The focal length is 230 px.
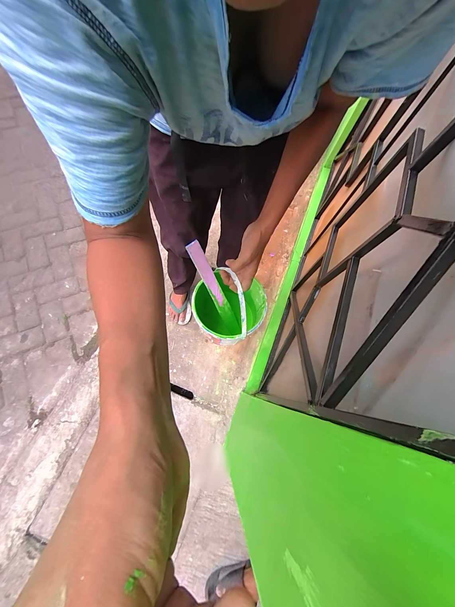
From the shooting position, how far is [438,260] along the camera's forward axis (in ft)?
0.898

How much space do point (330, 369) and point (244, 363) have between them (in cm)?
63.5

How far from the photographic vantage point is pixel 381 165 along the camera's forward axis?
0.633 metres

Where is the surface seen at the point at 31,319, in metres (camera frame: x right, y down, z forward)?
(-1.027, 0.085, 1.183)

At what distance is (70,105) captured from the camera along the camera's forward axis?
6.31 inches

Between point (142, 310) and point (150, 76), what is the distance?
195mm

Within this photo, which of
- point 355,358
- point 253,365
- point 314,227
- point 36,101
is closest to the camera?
point 36,101

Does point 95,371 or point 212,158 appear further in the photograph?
point 95,371

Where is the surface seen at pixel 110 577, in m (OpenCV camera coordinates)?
(-0.036, 0.084, 0.070)

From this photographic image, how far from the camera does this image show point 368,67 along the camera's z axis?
238 millimetres

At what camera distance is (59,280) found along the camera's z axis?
1.247 meters

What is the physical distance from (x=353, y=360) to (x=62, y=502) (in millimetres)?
1152

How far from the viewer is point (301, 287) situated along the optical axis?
93.3cm

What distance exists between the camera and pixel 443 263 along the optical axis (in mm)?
274

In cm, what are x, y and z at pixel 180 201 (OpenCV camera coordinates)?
(-13.2, -28.6, 63.1)

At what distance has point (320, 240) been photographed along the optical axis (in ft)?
3.052

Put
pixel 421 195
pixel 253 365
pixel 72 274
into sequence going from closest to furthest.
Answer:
1. pixel 421 195
2. pixel 253 365
3. pixel 72 274

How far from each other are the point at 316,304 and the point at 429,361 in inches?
16.23

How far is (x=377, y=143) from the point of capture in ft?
2.270

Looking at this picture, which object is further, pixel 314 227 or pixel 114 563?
pixel 314 227

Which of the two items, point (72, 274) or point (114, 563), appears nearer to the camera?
point (114, 563)

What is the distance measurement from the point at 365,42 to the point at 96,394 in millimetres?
1269

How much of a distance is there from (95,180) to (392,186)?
738 mm
